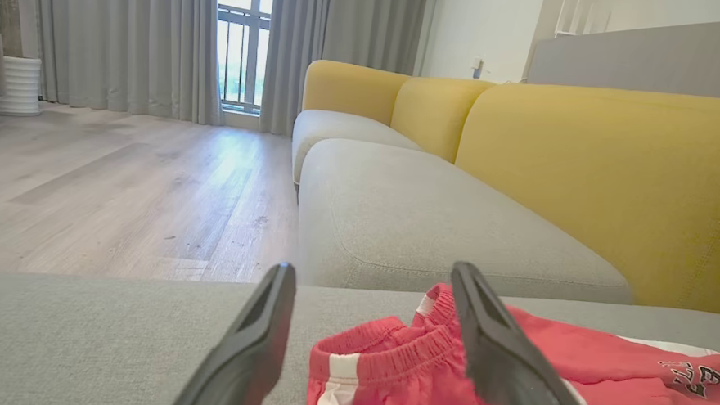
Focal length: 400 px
What's the z-distance of the spot at <70, 139> from the camera? [metres]
=> About 2.23 m.
What's the z-distance of the spot at <330, 7> from the camera? [metres]
=> About 3.37 m.
What's the z-distance of the spot at <173, 87> from the camera? [metres]
=> About 3.36 m.
What's the z-distance of the spot at <279, 294> from the camera? [metres]
=> About 0.09 m.
What's the z-distance of the spot at <537, 256> from the camera? [metres]
=> About 0.67 m.
What's the z-distance of the spot at <331, 87> from the camera? [metres]
=> About 2.72 m.
What distance is the spot at <371, 306> from the camera at? [metres]
=> 0.38 m or so.
Distance of the spot at <331, 87> relative to the spot at <537, 256>? [metres]
=> Straight line: 2.27 m.
